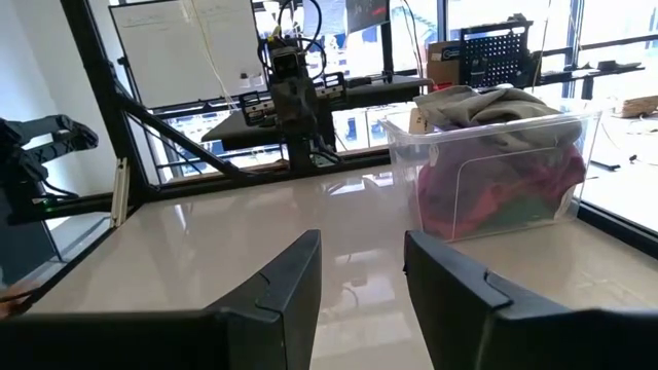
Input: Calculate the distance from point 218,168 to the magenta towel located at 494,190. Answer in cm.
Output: 54.6 centimetres
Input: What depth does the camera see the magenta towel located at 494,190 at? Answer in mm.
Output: 412 millimetres
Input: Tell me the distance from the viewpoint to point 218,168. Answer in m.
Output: 0.724 metres
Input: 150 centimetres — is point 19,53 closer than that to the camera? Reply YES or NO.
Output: NO
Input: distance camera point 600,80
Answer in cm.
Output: 282.9 centimetres
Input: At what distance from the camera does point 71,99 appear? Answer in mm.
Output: 2703 millimetres
